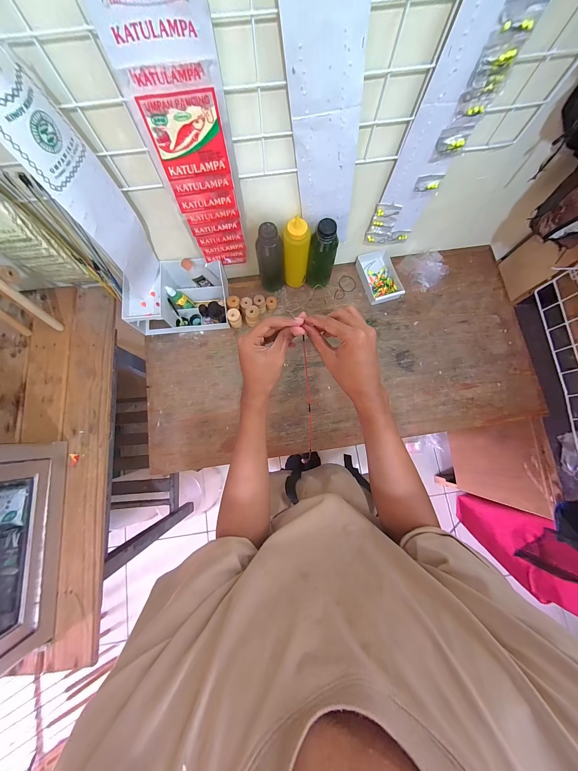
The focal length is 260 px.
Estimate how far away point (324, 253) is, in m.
0.608
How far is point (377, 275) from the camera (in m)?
0.707
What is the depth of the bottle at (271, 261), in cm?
63.6
